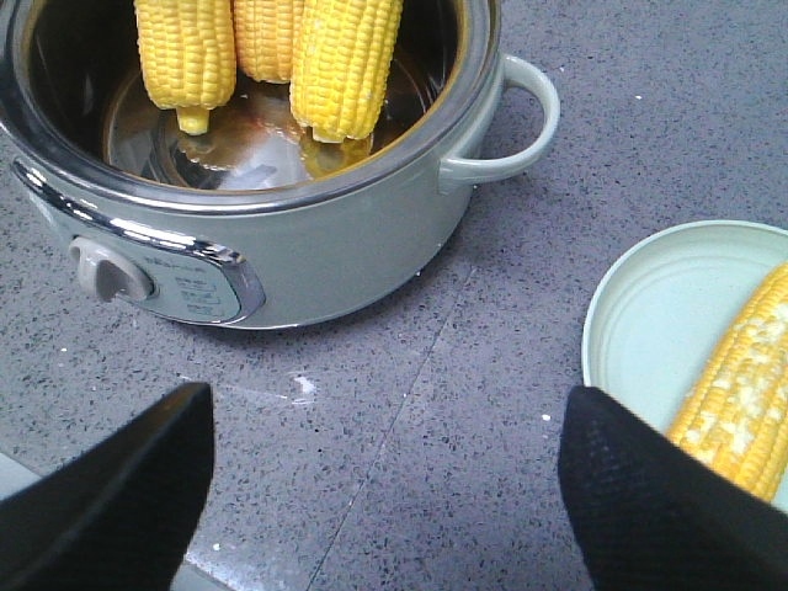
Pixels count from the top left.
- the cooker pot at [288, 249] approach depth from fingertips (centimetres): 15
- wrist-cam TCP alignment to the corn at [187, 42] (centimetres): left 10, then up 7
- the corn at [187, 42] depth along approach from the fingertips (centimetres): 23
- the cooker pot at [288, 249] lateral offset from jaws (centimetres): left 4
